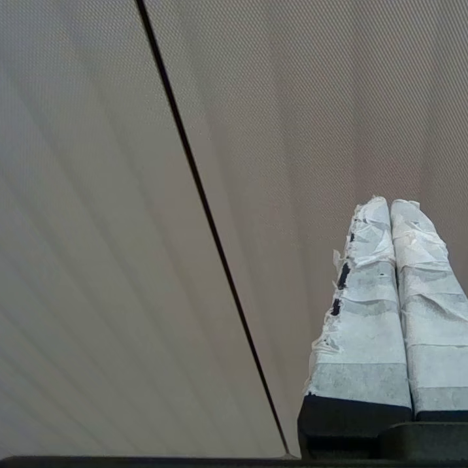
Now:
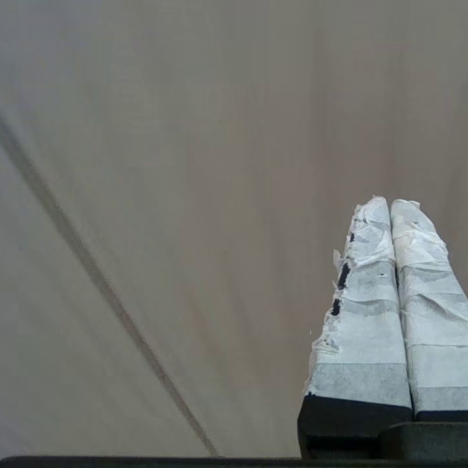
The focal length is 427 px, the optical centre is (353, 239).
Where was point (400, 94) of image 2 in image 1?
out of view
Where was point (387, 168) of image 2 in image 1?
out of view
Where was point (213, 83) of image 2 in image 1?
[397, 81]
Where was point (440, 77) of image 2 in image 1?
out of view
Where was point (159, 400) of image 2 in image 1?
[245, 402]
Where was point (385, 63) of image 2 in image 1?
out of view
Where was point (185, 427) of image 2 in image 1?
[263, 430]
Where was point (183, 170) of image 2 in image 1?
[340, 169]
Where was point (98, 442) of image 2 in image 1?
[171, 443]
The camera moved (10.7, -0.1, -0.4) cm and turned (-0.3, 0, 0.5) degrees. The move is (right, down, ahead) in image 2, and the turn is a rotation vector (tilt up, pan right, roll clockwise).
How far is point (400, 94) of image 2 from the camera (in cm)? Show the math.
In image 1: out of view, so can't triangulate
Estimated depth ≈ 25.7 cm
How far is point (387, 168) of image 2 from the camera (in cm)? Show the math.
In image 1: out of view, so can't triangulate
Estimated depth ≈ 29.2 cm
